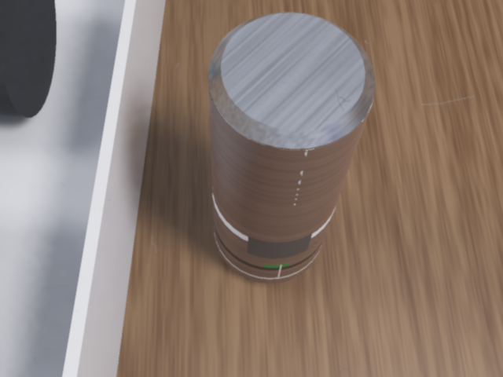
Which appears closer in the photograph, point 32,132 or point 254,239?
point 254,239

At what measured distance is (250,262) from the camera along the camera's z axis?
0.285 meters

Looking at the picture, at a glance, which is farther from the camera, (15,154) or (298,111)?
(15,154)

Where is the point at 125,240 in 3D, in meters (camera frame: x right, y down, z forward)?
(-0.057, 0.024, 0.293)

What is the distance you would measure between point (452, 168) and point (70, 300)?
20.4 centimetres

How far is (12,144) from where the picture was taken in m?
0.336

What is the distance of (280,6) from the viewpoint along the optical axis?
0.388 meters

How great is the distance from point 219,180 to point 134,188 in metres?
0.084

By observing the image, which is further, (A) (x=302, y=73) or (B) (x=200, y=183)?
(B) (x=200, y=183)

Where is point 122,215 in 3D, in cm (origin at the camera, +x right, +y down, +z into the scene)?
(-5.6, 1.2, 28.4)

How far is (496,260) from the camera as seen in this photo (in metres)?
0.320

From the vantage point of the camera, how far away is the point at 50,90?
0.352 meters

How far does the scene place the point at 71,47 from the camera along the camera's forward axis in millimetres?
365

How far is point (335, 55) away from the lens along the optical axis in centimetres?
20.5

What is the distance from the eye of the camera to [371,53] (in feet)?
1.230

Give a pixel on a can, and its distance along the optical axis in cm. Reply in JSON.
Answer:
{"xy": [283, 138], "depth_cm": 19.3}

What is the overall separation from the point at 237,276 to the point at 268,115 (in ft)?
0.441
